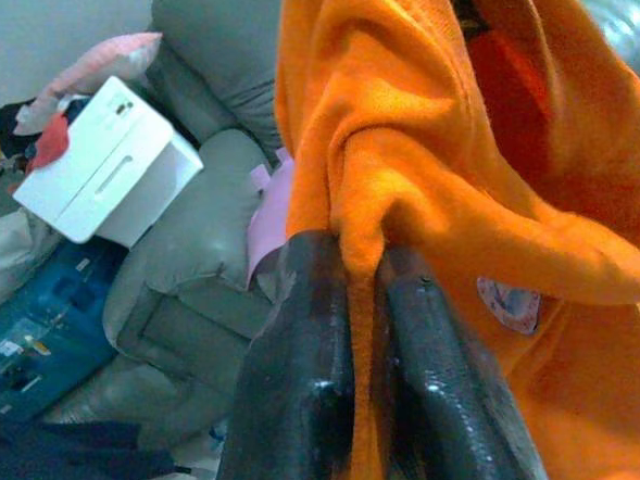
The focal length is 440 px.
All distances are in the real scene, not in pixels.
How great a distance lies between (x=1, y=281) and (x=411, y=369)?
46.89 inches

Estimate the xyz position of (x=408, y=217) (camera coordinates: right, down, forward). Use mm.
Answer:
(17, -4, 85)

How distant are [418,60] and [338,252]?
46 millimetres

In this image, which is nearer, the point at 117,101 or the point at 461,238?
the point at 461,238

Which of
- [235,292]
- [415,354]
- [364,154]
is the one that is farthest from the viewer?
[235,292]

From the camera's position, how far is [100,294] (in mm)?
1015

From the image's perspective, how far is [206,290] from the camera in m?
0.899

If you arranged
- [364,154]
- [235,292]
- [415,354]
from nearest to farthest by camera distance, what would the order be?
[415,354] → [364,154] → [235,292]

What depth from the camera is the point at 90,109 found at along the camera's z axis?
2.989 feet

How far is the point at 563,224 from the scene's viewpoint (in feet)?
0.427

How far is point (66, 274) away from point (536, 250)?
107.9 centimetres

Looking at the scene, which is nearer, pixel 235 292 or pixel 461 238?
pixel 461 238

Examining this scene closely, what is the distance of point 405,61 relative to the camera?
9.2 centimetres

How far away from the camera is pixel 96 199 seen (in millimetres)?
964

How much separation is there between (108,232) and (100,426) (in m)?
0.423

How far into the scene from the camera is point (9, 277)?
0.992 meters

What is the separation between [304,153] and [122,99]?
0.956 metres

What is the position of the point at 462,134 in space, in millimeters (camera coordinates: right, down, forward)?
(30, -23, 93)

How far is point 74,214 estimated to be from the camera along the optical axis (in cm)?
96.2

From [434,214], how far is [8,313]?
115.4 centimetres

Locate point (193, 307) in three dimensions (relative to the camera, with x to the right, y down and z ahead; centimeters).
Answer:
(-26.9, 14.5, 93.8)

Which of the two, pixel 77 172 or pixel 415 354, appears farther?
pixel 77 172

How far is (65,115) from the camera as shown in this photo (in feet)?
3.064
